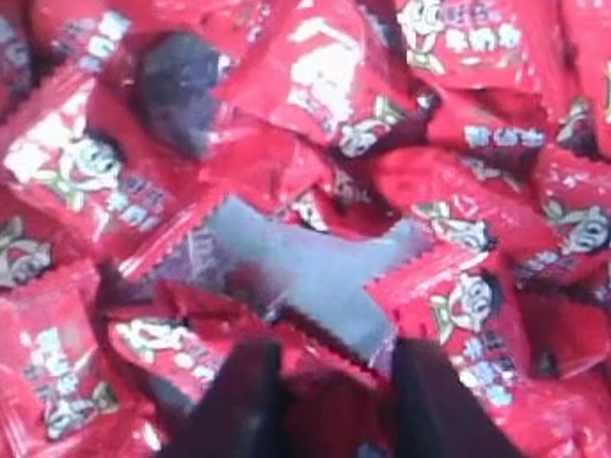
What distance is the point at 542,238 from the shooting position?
0.165 meters

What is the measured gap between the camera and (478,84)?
0.151 meters

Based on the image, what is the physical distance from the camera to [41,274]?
0.181m

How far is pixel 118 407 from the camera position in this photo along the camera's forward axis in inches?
7.51

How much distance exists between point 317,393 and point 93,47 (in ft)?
0.268

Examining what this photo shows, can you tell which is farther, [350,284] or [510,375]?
[350,284]

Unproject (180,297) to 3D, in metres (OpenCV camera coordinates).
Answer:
(-0.024, 0.013, 0.171)

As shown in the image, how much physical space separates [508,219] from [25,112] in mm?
88

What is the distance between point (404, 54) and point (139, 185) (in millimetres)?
56

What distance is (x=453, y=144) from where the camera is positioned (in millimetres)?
163

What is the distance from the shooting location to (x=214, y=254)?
187mm

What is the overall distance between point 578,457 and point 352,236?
2.53 inches

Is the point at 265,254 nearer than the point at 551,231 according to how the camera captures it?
No

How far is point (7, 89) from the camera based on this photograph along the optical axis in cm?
15.2

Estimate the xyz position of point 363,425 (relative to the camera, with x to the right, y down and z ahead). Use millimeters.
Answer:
(7, 23, 104)

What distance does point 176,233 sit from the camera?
18.3cm

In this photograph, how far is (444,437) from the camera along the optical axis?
0.090 metres

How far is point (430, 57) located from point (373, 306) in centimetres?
6.1

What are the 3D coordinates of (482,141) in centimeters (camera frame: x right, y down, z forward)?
(3.3, -1.6, 16.0)

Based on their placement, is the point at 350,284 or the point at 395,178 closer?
the point at 395,178
